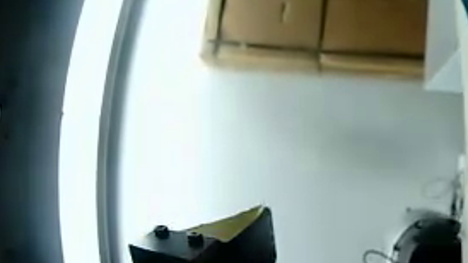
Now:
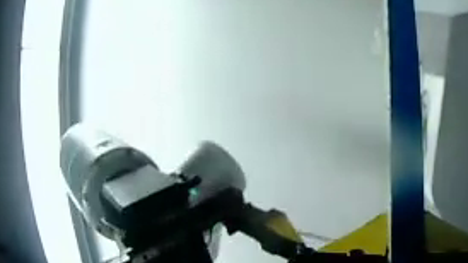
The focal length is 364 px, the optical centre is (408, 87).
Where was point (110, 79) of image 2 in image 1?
[149, 154]
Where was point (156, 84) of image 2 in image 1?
[196, 163]
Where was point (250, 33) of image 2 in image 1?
[290, 119]
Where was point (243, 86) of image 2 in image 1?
[283, 169]
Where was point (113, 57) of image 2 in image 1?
[153, 134]
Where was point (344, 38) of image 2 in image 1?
[380, 124]
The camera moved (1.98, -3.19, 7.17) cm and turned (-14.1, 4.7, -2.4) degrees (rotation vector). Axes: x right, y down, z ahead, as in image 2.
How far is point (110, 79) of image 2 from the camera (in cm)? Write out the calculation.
Same point in image 1: (149, 154)
Lens distortion: too large to triangulate
Depth by eye ≈ 134.3 cm
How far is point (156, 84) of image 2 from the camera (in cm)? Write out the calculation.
Same point in image 1: (196, 163)
Lens distortion: too large to triangulate
Depth by eye ≈ 138.6 cm
